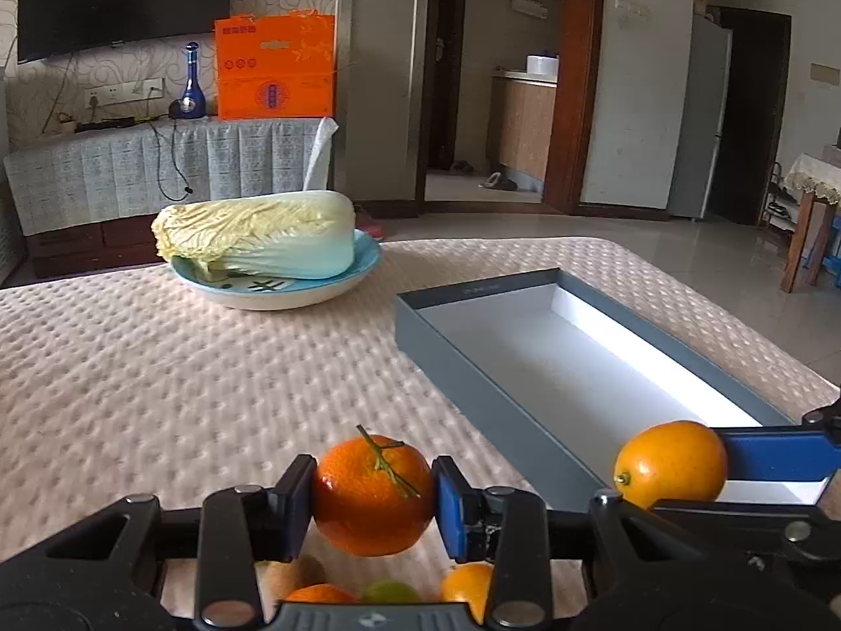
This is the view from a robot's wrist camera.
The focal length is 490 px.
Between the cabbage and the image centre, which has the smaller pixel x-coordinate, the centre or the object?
the object
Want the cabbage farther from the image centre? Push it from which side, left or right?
right
